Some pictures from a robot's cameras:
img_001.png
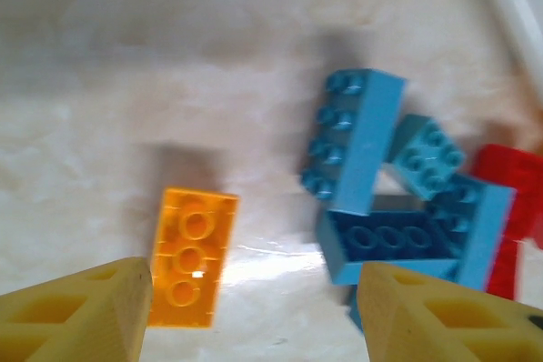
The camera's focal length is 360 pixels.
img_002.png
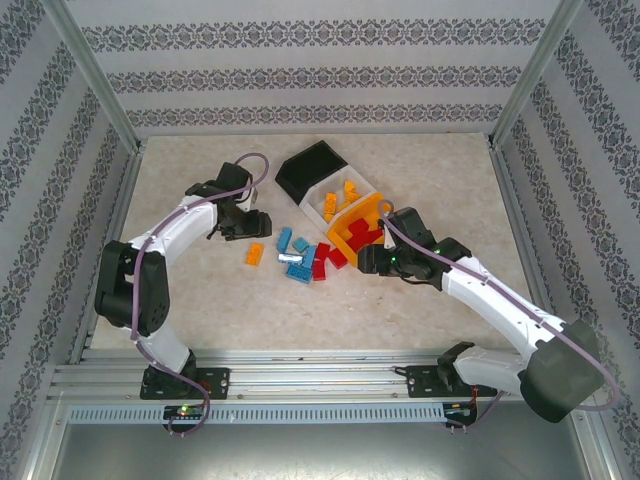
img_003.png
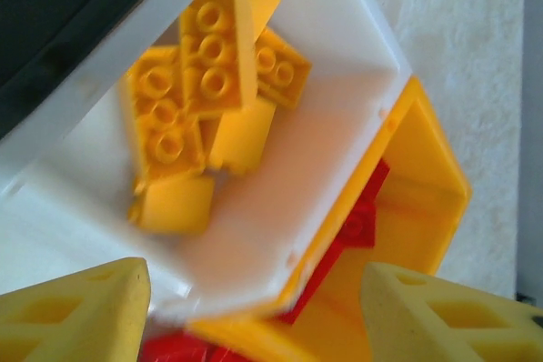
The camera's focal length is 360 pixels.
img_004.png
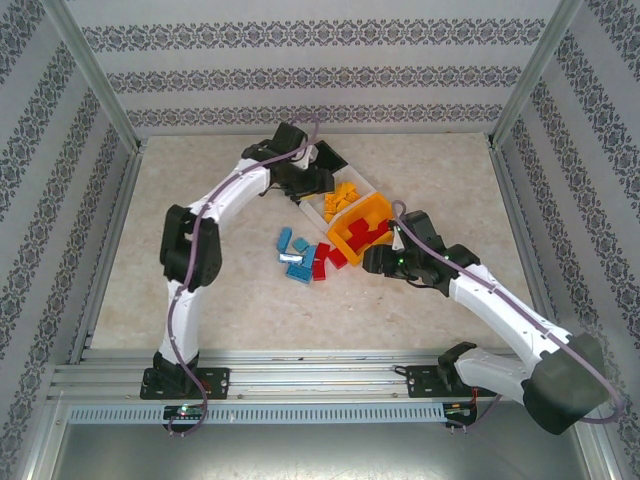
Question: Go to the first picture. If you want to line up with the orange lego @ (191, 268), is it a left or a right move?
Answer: left

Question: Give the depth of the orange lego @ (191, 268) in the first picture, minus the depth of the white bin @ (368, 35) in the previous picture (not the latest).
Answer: -32 mm

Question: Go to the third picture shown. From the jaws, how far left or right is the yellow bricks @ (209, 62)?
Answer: 22 mm to the left

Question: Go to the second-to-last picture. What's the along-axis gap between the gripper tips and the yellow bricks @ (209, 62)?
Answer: ~102 mm

